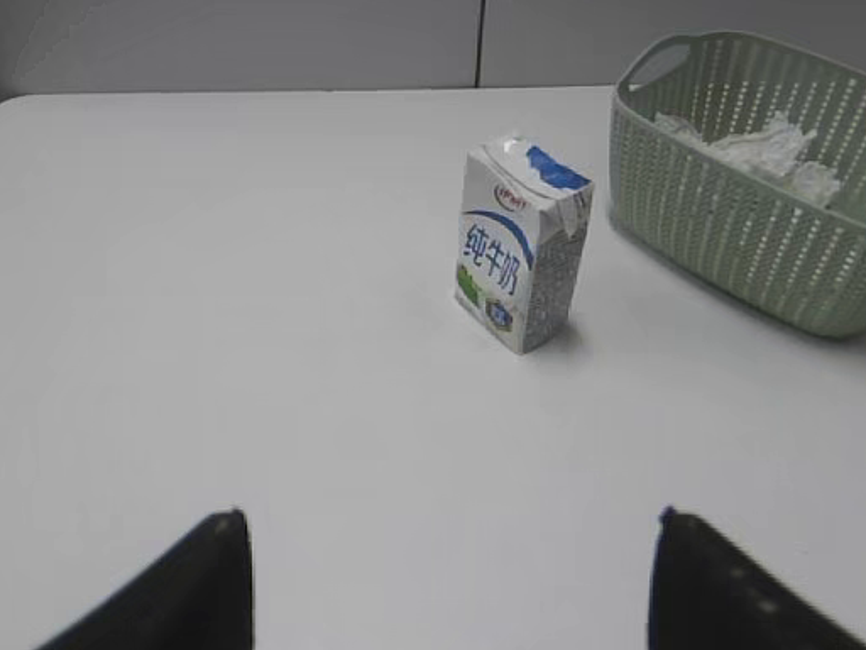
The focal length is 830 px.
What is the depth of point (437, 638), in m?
0.37
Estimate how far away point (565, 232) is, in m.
0.43
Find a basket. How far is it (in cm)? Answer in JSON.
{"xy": [831, 269], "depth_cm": 45.8}
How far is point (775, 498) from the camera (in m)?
0.43
